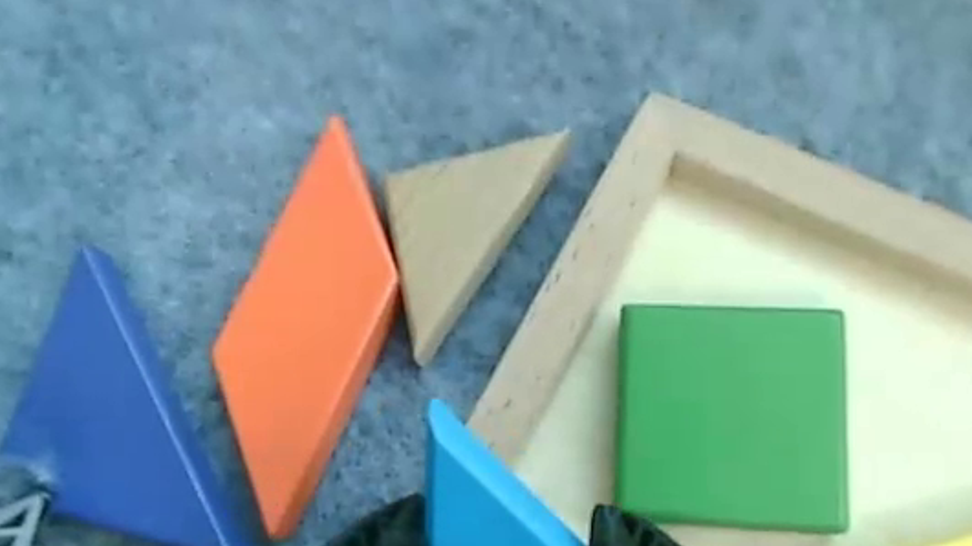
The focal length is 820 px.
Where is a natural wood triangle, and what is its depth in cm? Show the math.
Position in the image: (460, 226)
Edge pixels: (387, 178), (500, 252)
Apparent size = √((500 − 387)² + (252 − 178)²) = 135 px
Real size ≈ 2.4 cm
Depth = focal length × real size / apparent size = 820 × 2.4 / 135 = 14.6 cm
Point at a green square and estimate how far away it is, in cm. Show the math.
Position in the image: (729, 416)
Edge pixels: (620, 414), (847, 422)
Apparent size = √((847 − 620)² + (422 − 414)²) = 227 px
Real size ≈ 3.5 cm
Depth = focal length × real size / apparent size = 820 × 3.5 / 227 = 12.6 cm
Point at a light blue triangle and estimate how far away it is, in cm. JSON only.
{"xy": [480, 545], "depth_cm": 10.6}
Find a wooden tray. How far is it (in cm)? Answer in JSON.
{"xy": [566, 288], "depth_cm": 13.8}
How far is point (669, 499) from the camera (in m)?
0.129
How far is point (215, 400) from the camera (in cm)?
15.1
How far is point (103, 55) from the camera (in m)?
0.169
